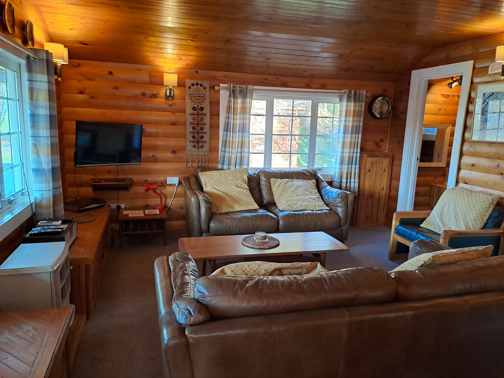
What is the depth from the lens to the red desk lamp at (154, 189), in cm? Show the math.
Edge pixels: (148, 184), (160, 210)
True size across the view ≈ 35.2 cm
Size in the image = sqrt((160 - 148)^2 + (210 - 184)^2) = 29 px
Focal length ≈ 360 px
Depth = focal length * true size / size in the image = 360 * 35.2 / 29 = 437.0 cm
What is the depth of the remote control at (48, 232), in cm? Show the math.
Edge pixels: (28, 233), (62, 230)
True size across the view ≈ 25.3 cm
Size in the image = sqrt((62 - 28)^2 + (233 - 230)^2) = 34 px
Depth = focal length * true size / size in the image = 360 * 25.3 / 34 = 267.9 cm
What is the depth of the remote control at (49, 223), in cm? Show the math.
Edge pixels: (37, 223), (61, 222)
True size across the view ≈ 20.1 cm
Size in the image = sqrt((61 - 37)^2 + (223 - 222)^2) = 24 px
Depth = focal length * true size / size in the image = 360 * 20.1 / 24 = 301.5 cm
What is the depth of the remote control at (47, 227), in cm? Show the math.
Edge pixels: (31, 229), (67, 226)
True size across the view ≈ 28.0 cm
Size in the image = sqrt((67 - 31)^2 + (229 - 226)^2) = 36 px
Depth = focal length * true size / size in the image = 360 * 28.0 / 36 = 280.0 cm
